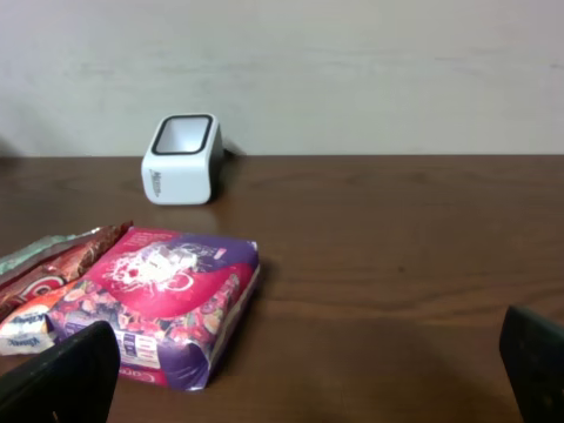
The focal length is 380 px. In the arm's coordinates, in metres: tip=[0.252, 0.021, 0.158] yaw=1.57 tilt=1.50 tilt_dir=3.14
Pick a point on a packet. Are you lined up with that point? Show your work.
Packet: pixel (168, 286)
Where the gripper would land if lowered straight down: below the image
Gap right in the image ≈ -0.100 m
Gap up in the image ≈ 0.148 m
Image right, in the arm's axes = (cos(yaw), sin(yaw)) = (cos(1.57), sin(1.57)) = (0.001, 1.000)
Image up, in the arm's axes = (-sin(yaw), cos(yaw)) = (-1.000, 0.001)
Move = gap right × image right + gap up × image up = -0.100 × (0.001, 1.000) + 0.148 × (-1.000, 0.001) = (-0.148, -0.100) m
New position = tip + move = (0.252, 0.021) + (-0.148, -0.100) = (0.104, -0.079) m
Length of the move = √((-0.148)² + (-0.100)²) = 0.179 m
Lined up (within 0.02 m)? 0.179 ≥ 0.02, so no
